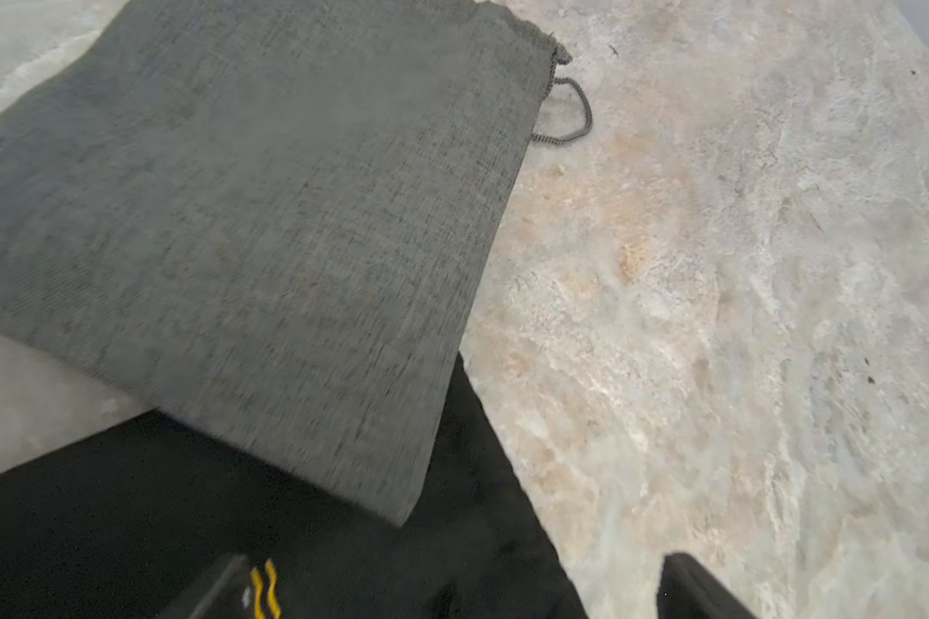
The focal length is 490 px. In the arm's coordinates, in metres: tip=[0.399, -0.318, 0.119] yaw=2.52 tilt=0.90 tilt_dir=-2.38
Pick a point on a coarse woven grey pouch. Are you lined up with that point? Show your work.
Coarse woven grey pouch: at (219, 217)
Where the gripper would land, going straight down: (396, 551)
Error right in the image ≈ -0.077 m
Error up in the image ≈ 0.112 m
Image right, in the arm's axes = (cos(yaw), sin(yaw)) = (cos(2.52), sin(2.52)) = (-0.813, 0.582)
Image up, in the arm's axes = (-sin(yaw), cos(yaw)) = (-0.582, -0.813)
Move = error right × image right + error up × image up = -0.077 × (-0.813, 0.582) + 0.112 × (-0.582, -0.813) = (-0.003, -0.136) m
Target = tip + move = (0.399, -0.318) + (-0.003, -0.136) = (0.396, -0.454) m
Length of the move = √((-0.003)² + (-0.136)²) = 0.136 m
Lined up (within 0.02 m)? 0.136 ≥ 0.02, so no
